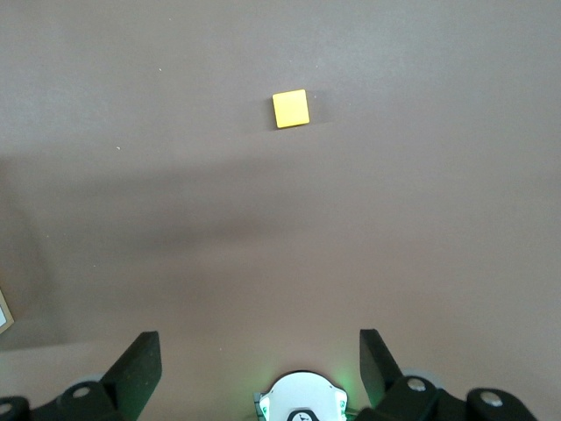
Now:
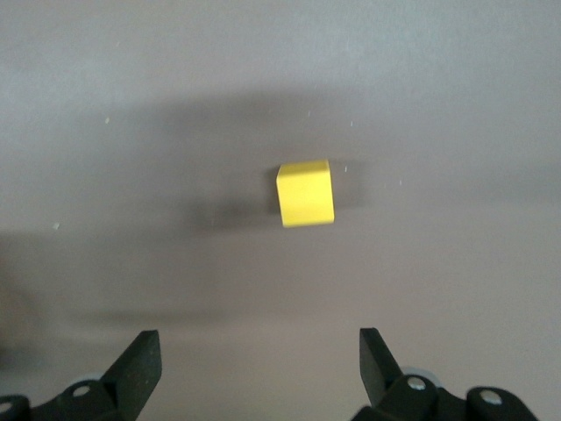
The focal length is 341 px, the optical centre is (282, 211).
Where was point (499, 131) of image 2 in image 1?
[406, 67]
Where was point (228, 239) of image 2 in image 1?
[239, 150]
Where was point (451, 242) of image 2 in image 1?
[386, 144]
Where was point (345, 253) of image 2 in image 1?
[318, 155]
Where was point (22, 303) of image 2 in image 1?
[83, 213]
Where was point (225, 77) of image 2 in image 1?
[237, 38]
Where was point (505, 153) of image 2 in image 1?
[411, 81]
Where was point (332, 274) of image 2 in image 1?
[310, 172]
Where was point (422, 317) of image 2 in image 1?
[372, 201]
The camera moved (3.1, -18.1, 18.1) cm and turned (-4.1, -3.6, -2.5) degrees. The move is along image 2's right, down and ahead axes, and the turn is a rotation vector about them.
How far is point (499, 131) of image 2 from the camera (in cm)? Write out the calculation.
Match in image 1: (406, 67)
Lens distortion: small
Without the rotation = (406, 67) rotated by (4.1, 3.6, 2.5) degrees = (443, 39)
Shift in y = 39 − 131 = -92 px
Pixels from centre = 39 − 211 = -172 px
Depth = (focal length × move down − pixels from centre × move ahead) ÷ shift = (341 × (-18.1) − (-172) × 18.1) ÷ (-92) = (-6172.1 − (-3113.2)) ÷ (-92) = -3058.9 ÷ (-92) = 33.2 cm
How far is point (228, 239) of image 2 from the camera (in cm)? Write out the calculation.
Match in image 1: (239, 150)
Lens distortion: small
Without the rotation = (239, 150) rotated by (4.1, 3.6, 2.5) degrees = (263, 123)
Shift in y = 123 − 239 = -116 px
Pixels from centre = 123 − 211 = -88 px
Depth = (focal length × move down − pixels from centre × move ahead) ÷ shift = (341 × (-18.1) − (-88) × 18.1) ÷ (-116) = (-6172.1 − (-1592.8)) ÷ (-116) = -4579.3 ÷ (-116) = 39.5 cm
